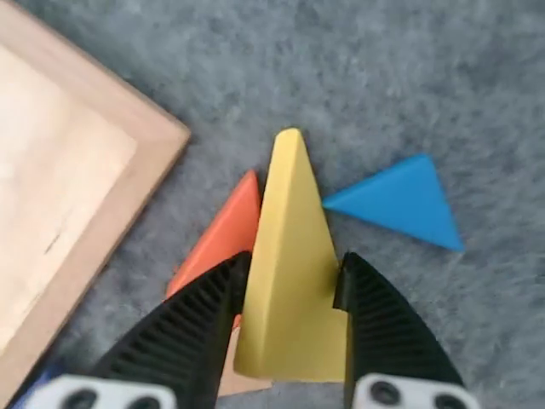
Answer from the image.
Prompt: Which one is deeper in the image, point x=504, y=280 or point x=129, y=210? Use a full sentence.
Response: Depth comparison of point x=129, y=210 and point x=504, y=280: the farther is point x=504, y=280.

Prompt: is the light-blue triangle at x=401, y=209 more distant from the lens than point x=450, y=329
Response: nope

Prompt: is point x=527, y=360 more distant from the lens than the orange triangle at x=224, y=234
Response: yep

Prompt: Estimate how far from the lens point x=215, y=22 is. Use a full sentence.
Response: The image puts point x=215, y=22 at a depth of 4.4 in.

